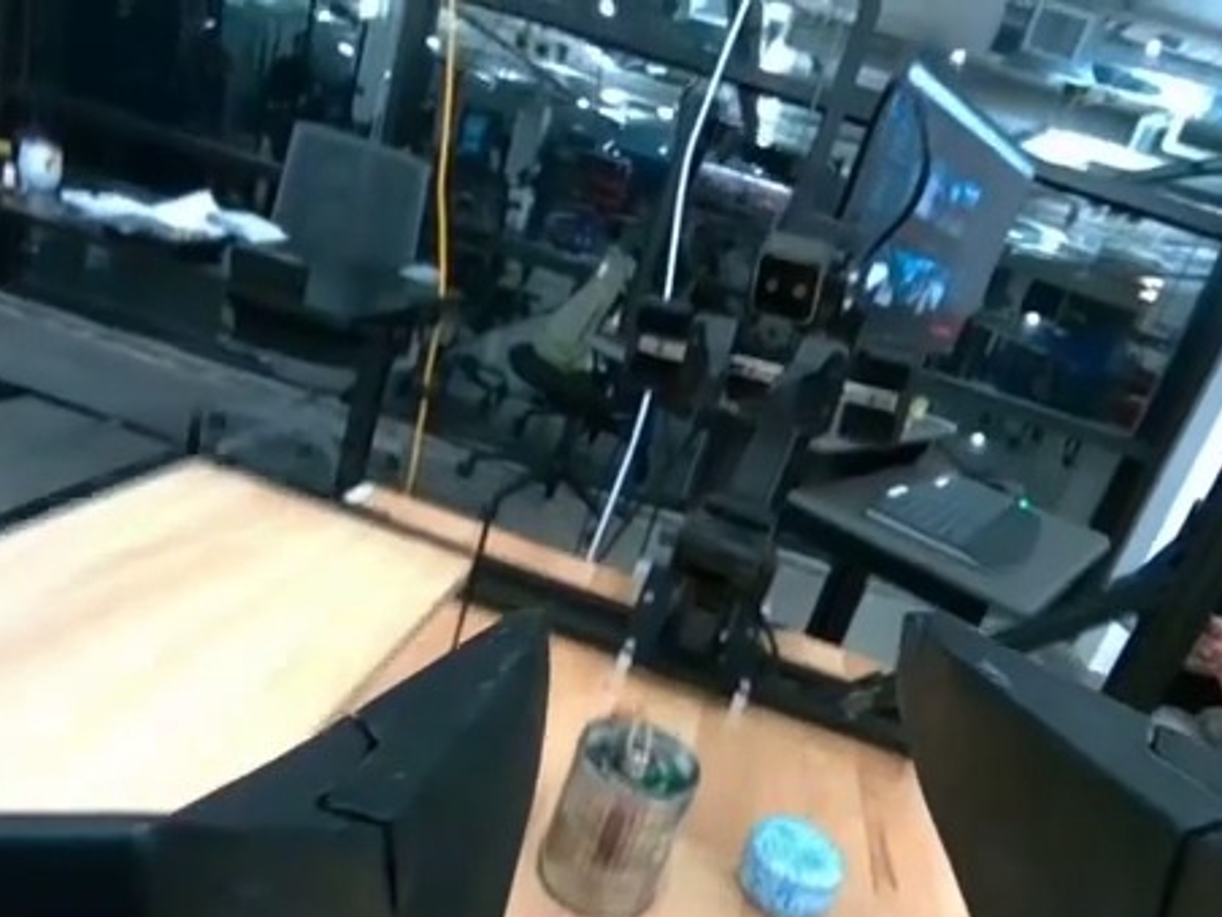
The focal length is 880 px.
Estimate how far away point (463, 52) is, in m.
3.54
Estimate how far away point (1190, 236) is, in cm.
347.3
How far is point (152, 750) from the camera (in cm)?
32.6
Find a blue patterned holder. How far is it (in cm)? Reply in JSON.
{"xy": [790, 861], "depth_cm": 54.4}
